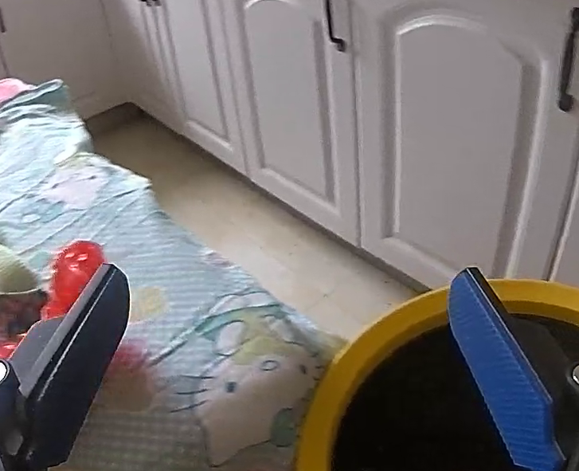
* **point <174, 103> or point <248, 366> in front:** Point <248, 366>
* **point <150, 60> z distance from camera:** 142.5 centimeters
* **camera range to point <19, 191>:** 43.5 centimeters
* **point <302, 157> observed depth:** 102.3 centimeters
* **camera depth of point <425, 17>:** 60.4 centimeters
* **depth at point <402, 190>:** 82.7 centimeters
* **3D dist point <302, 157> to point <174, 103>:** 61.8 centimeters
